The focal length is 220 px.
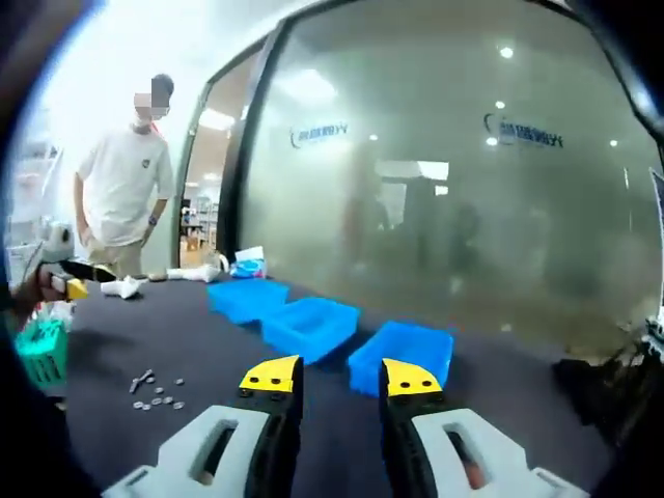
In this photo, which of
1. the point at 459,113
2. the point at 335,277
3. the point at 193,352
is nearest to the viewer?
the point at 193,352

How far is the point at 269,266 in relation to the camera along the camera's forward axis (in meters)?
0.813

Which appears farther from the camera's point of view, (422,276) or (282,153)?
(282,153)

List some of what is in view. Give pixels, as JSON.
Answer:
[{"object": "person", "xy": [119, 197]}, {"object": "loose hardware", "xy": [158, 390]}, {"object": "green basket", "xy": [37, 347]}]

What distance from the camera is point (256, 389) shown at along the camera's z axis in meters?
0.069

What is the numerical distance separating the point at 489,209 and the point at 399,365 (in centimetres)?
49.5

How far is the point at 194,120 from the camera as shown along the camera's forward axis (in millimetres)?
1269

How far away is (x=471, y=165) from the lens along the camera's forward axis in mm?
443

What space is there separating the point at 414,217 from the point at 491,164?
0.824 feet

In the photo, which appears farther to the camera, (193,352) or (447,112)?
(447,112)

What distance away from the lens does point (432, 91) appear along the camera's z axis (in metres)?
0.461

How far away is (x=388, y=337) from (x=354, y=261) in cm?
30.8

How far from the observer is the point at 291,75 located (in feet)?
2.377

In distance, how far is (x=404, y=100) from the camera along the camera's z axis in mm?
506

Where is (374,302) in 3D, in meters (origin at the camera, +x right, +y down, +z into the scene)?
(0.087, 0.131, 0.603)

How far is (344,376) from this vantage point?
0.281 metres

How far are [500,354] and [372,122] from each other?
681 mm

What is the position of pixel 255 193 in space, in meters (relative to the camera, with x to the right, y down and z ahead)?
(-0.362, -0.259, 0.838)
